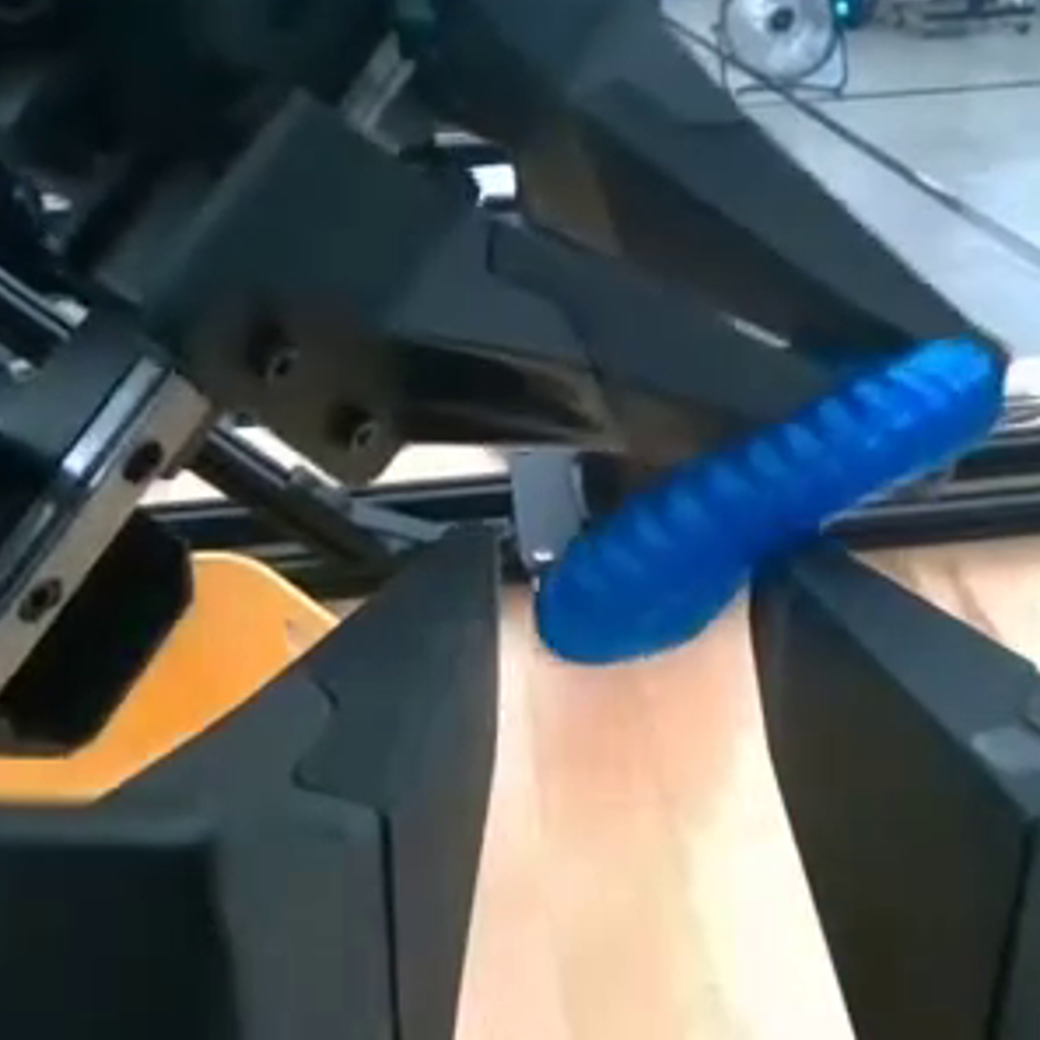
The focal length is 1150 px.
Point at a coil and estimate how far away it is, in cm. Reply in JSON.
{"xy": [768, 495], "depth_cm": 10.0}
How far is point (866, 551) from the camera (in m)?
0.569
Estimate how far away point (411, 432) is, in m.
0.147
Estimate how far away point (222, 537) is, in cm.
59.2
